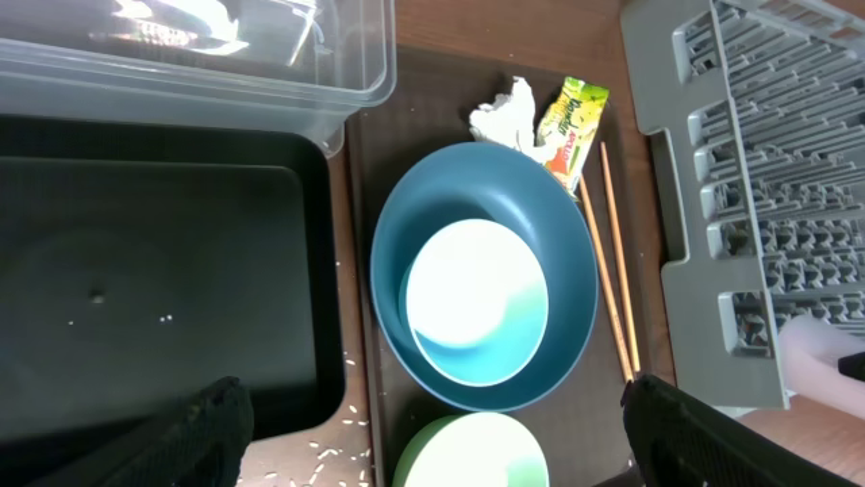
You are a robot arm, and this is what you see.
Is the black tray at (169, 269) less than 7 inches from where the fingers end?
No.
By how much should the gripper move forward to bring its tips level with the bowl at (476, 180)? Answer in a sentence.
The forward offset of the bowl at (476, 180) from the gripper's fingertips along the gripper's pointing direction is 11.2 inches.
Give the horizontal offset in the image from the fingertips to the bowl at (476, 180). Answer in a sentence.
The sideways correction needed to align the end effector with the bowl at (476, 180) is 1.3 inches to the right.
